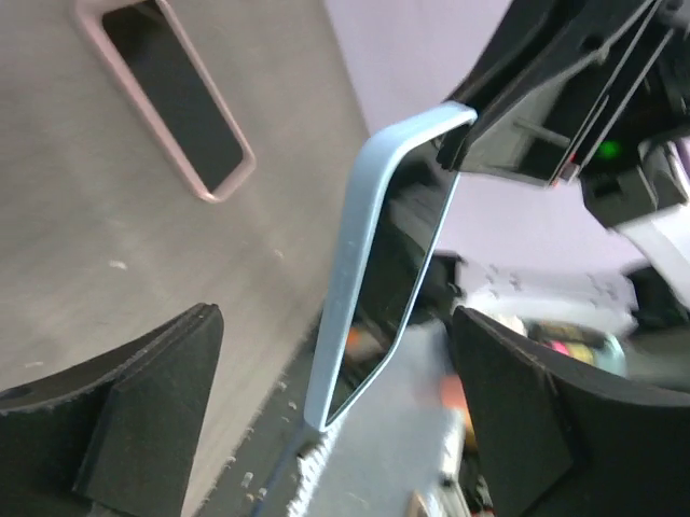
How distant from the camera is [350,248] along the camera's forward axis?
5.26 inches

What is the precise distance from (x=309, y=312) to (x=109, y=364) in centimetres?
41.3

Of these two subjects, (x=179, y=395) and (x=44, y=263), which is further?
(x=44, y=263)

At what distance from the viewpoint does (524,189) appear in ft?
2.365

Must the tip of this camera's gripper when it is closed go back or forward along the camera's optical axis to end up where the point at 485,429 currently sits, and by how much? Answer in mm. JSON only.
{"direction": "back", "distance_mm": 34}

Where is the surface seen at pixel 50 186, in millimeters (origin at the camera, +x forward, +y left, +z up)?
(261, 184, 46)

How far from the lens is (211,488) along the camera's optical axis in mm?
342

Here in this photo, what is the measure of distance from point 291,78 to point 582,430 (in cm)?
53.3

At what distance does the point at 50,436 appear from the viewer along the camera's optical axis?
0.061 metres

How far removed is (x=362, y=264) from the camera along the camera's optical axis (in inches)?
5.41

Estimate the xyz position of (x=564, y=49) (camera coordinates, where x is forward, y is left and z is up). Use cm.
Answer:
(17.4, -9.1, 8.8)

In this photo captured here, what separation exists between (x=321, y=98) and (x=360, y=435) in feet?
1.521

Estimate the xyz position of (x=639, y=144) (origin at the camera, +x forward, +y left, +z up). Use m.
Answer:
(0.268, -0.188, 0.074)

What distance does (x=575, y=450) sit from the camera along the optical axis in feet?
0.234

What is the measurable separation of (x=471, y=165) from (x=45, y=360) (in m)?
0.260

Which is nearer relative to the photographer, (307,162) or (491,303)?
(491,303)

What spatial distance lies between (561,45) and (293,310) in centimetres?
36.2

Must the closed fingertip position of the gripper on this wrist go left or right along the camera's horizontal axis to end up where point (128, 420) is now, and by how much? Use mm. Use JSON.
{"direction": "left", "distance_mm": 40}

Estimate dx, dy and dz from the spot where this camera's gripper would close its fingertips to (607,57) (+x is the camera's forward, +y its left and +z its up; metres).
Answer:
(0.035, -0.119, 0.108)

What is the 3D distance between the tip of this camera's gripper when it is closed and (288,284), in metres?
0.323

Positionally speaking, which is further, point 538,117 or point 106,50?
point 106,50

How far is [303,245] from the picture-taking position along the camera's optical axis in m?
0.502

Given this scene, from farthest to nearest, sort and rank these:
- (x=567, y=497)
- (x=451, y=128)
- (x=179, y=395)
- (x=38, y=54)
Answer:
(x=38, y=54)
(x=451, y=128)
(x=179, y=395)
(x=567, y=497)

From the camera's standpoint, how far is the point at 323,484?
0.478 m

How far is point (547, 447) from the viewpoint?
0.081 metres

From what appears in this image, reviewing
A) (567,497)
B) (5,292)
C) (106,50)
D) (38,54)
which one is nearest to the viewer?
(567,497)

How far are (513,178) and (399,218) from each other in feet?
0.283
